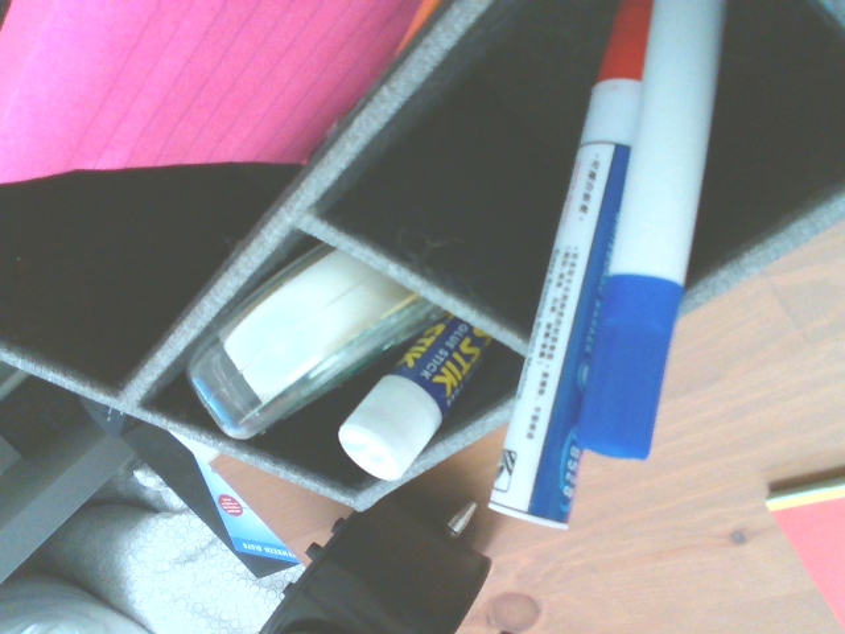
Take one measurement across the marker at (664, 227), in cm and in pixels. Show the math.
Actual size: about 1.4 cm
Endpoints: (618, 219), (693, 233)
Size in pixels = sqrt((693 - 618)^2 + (233 - 219)^2) = 76 px
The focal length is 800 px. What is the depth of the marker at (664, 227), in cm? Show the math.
Distance = focal length * actual size / size in pixels = 800 * 1.4 / 76 = 14.7 cm
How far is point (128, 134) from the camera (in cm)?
19.3
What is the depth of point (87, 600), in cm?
97.6
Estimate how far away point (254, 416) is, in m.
0.186
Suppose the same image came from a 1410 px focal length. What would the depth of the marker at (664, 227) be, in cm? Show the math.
Distance = focal length * actual size / size in pixels = 1410 * 1.4 / 76 = 26.0 cm
